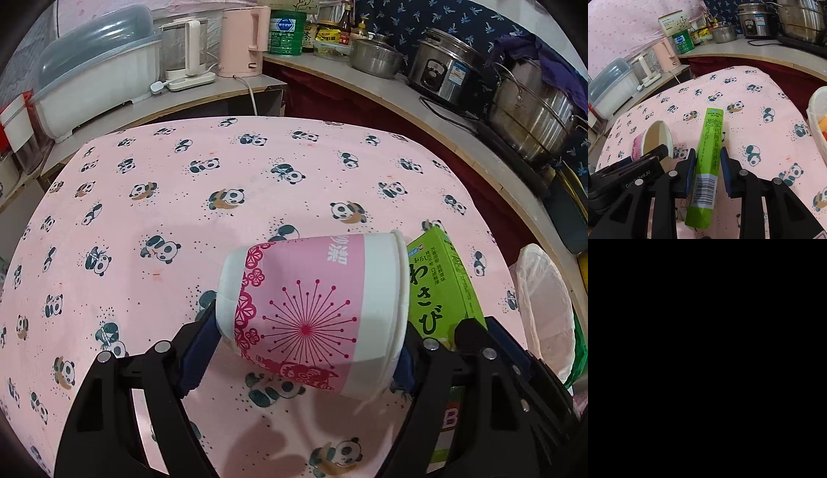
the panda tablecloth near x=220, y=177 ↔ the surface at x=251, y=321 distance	7.0 inches
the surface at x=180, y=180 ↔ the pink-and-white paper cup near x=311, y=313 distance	8.1 inches
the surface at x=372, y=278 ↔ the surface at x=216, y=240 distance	5.2 inches
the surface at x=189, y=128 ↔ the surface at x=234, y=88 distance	11.5 inches
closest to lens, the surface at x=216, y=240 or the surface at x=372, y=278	the surface at x=372, y=278
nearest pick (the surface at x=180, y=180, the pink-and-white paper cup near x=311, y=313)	the pink-and-white paper cup near x=311, y=313
